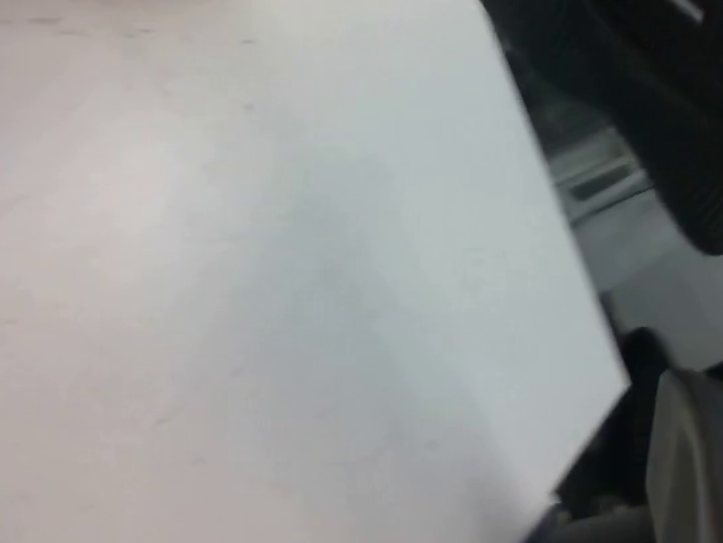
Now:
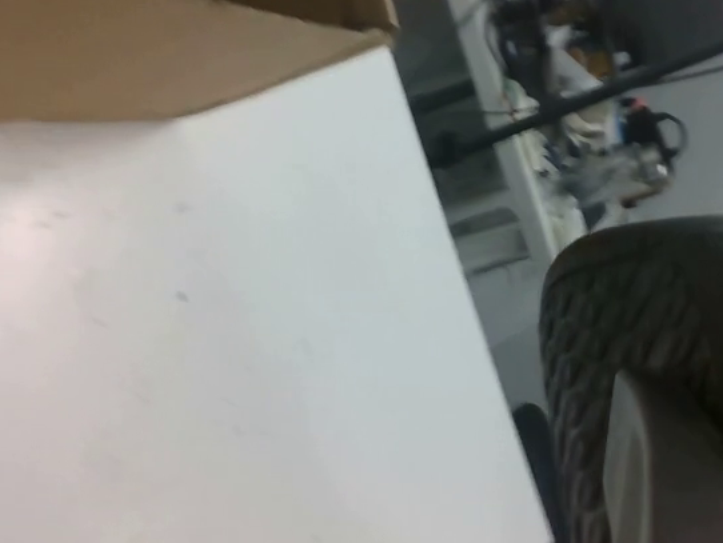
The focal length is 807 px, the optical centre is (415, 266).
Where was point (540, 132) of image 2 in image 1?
hidden
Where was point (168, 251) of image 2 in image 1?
[246, 71]
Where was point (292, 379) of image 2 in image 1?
[370, 190]
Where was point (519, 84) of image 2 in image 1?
out of view
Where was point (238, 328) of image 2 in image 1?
[314, 141]
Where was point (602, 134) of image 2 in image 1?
hidden
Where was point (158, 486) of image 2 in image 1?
[252, 239]
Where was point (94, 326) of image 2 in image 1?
[187, 114]
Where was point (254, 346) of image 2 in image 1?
[330, 157]
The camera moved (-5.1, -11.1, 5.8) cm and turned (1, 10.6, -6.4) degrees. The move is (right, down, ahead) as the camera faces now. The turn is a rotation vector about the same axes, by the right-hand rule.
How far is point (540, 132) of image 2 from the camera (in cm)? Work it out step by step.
In image 1: hidden, so can't triangulate
Depth ≈ 139.4 cm
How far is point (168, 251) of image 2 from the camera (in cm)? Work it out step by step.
In image 1: (246, 71)
Lens distortion: small
Without the rotation = (246, 71) rotated by (-1, -10.6, 6.4) degrees = (107, 48)
Parallax in y = 48 − 251 = -203 px
Pixels from centre = 48 − 266 = -218 px
Depth = (focal length × move down − pixels from centre × move ahead) ÷ parallax = (807 × (-11.1) − (-218) × 5.8) ÷ (-203) = (-8957.7 − (-1264.4)) ÷ (-203) = -7693.3 ÷ (-203) = 37.9 cm
